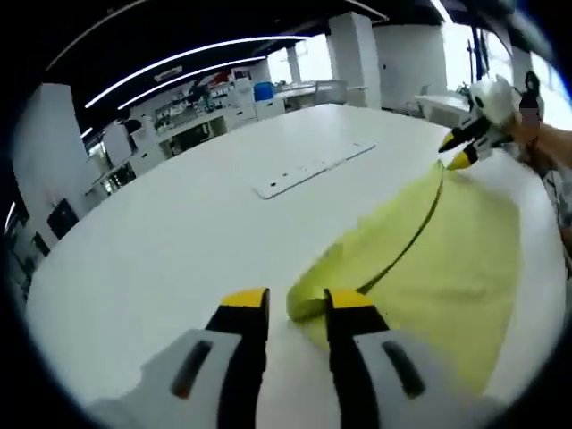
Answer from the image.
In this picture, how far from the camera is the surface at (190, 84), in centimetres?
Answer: 457.6
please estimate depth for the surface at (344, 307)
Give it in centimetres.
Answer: 8.9
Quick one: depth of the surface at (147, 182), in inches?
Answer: 19.9
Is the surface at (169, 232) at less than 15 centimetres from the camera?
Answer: no
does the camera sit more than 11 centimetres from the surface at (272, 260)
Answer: yes
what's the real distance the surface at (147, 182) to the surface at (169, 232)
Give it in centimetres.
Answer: 40.5
